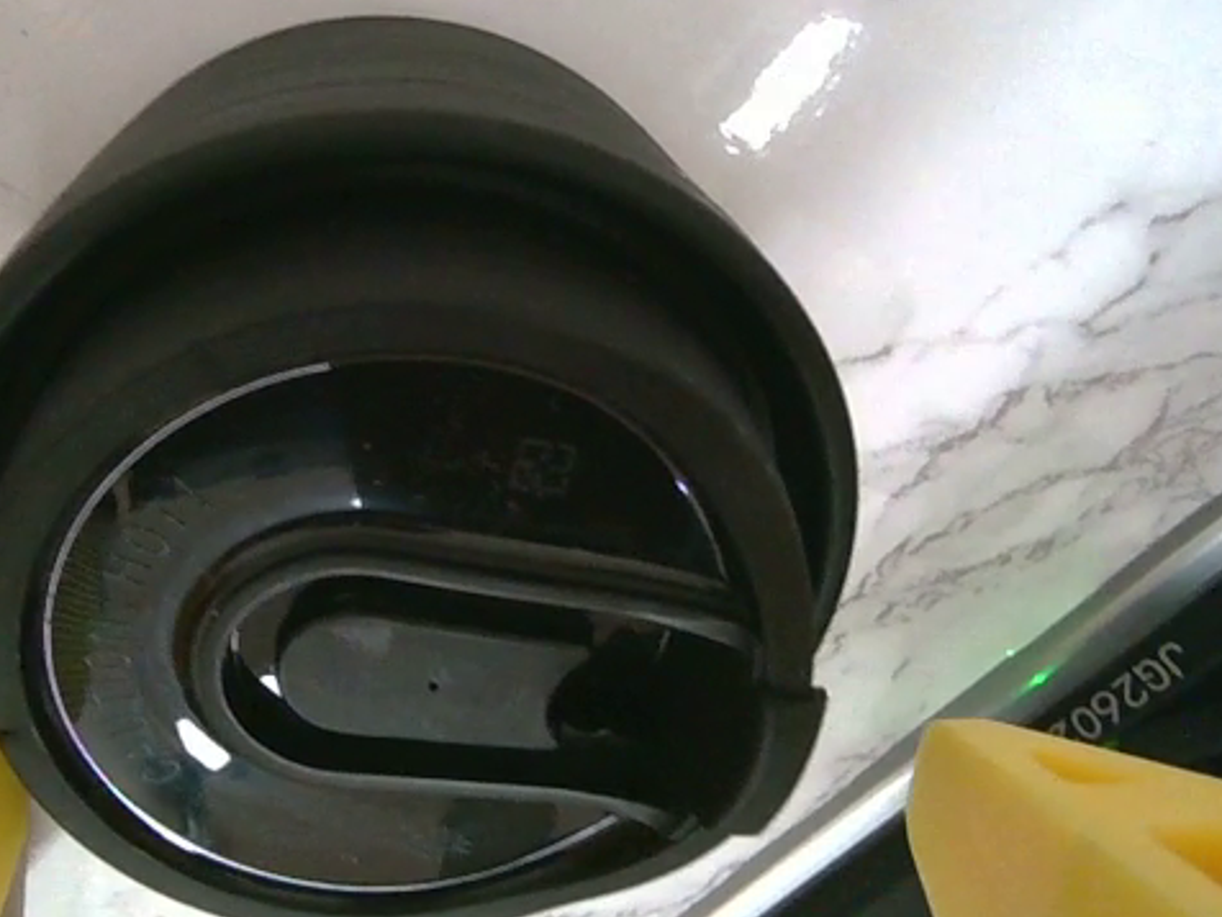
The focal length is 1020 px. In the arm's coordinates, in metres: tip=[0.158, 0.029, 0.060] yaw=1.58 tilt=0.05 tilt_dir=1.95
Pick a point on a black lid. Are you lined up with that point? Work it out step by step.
Black lid: at (388, 602)
Spot straight below the gripper: (466, 760)
Gap right in the picture ≈ -0.007 m
Gap up in the picture ≈ 0.021 m
Picture right, in the arm's axes = (cos(yaw), sin(yaw)) = (cos(1.58), sin(1.58)) = (-0.009, 1.000)
Picture up, in the arm's axes = (-sin(yaw), cos(yaw)) = (-1.000, -0.009)
Move = gap right × picture right + gap up × picture up = -0.007 × (-0.009, 1.000) + 0.021 × (-1.000, -0.009) = (-0.021, -0.007) m
Target = tip + move = (0.158, 0.029) + (-0.021, -0.007) = (0.137, 0.022) m
Distance to move = √((-0.021)² + (-0.007)²) = 0.022 m
Lined up (within 0.02 m)? 0.022 ≥ 0.02, so no
